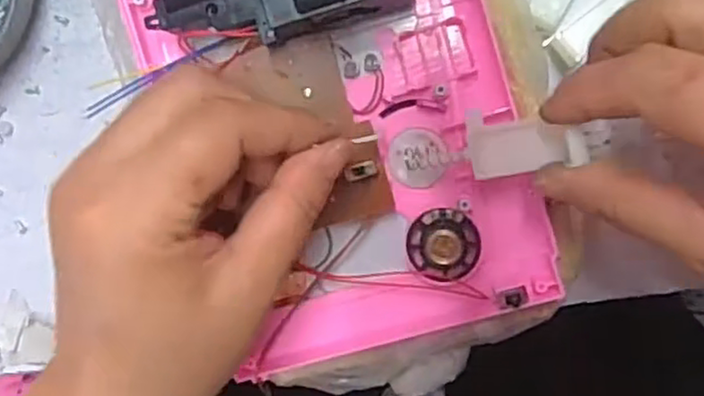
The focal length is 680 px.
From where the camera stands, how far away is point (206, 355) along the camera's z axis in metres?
0.21

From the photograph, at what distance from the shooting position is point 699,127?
0.558 ft

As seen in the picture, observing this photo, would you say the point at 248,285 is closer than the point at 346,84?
Yes

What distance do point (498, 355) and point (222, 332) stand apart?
28.1 centimetres

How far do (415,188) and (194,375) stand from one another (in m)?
0.11

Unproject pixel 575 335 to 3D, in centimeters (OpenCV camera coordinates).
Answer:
(14.1, 8.6, 43.6)

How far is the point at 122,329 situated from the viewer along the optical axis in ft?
0.65

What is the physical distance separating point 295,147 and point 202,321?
5.9 centimetres

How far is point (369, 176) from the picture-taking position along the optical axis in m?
0.26

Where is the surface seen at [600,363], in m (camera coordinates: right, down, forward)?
(0.152, 0.100, 0.425)

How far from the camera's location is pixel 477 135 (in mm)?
235

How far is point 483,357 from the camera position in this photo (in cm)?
45.1

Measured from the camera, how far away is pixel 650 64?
0.571 ft

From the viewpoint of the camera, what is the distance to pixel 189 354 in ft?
0.68

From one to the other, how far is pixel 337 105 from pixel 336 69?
0.046 ft

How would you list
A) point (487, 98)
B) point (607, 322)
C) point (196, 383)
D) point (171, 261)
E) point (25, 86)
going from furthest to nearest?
point (607, 322), point (25, 86), point (487, 98), point (196, 383), point (171, 261)

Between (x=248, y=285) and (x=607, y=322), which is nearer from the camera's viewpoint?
(x=248, y=285)

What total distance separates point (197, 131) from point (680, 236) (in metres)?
0.14

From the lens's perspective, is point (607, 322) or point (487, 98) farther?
point (607, 322)

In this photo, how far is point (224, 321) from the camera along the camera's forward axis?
0.685 feet

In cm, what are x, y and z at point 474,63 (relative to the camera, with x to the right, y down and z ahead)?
(4.8, -5.3, 25.9)

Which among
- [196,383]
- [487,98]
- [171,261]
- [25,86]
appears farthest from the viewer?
[25,86]

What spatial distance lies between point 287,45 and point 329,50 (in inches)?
0.65
